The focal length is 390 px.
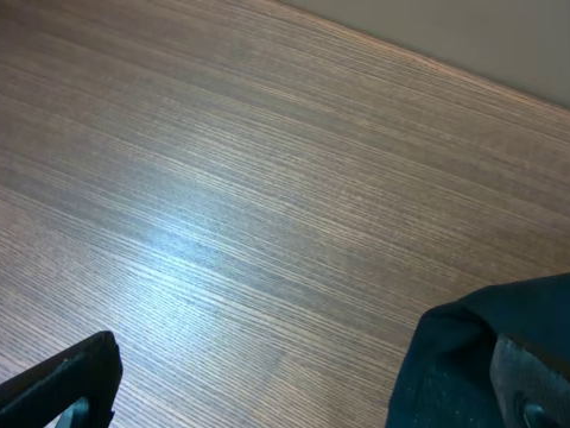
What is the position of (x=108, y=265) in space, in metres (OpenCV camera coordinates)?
(-0.130, 0.038, 0.293)

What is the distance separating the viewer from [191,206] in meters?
0.306

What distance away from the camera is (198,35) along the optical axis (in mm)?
368

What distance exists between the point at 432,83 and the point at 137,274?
0.950ft

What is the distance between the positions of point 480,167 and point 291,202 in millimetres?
155

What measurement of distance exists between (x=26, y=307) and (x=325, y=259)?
8.59 inches

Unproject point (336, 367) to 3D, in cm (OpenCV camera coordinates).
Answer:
(3.5, 10.3, 25.6)

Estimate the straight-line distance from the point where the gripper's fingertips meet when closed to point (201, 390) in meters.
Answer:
0.192

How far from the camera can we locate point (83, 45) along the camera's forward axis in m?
0.373

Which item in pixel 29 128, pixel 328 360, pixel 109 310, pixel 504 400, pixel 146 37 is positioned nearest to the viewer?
pixel 504 400

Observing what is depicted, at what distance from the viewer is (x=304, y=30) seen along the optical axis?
362mm

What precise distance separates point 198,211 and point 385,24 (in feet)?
0.756

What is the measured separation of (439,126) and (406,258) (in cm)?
12.0

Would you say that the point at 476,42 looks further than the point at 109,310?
Yes

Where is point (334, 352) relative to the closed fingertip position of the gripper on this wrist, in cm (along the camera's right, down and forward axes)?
(2.9, 6.0, 16.4)

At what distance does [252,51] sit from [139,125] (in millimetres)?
121

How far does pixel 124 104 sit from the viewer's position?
345mm

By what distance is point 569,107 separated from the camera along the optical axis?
1.027 ft

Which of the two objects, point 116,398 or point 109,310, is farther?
point 109,310

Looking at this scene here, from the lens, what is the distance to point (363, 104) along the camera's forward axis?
1.077 feet

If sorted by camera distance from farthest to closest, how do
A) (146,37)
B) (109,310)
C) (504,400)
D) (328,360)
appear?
1. (146,37)
2. (109,310)
3. (328,360)
4. (504,400)

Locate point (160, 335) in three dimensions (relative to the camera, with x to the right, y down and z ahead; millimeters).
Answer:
(-86, 84, 272)

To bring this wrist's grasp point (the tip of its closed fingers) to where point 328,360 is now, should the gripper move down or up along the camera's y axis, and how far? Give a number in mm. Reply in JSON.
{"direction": "down", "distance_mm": 65}

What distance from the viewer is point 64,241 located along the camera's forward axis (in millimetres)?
303

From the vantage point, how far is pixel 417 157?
307mm

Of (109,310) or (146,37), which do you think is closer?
(109,310)

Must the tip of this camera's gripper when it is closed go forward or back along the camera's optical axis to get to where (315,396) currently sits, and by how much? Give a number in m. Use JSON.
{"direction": "forward", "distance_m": 0.155}
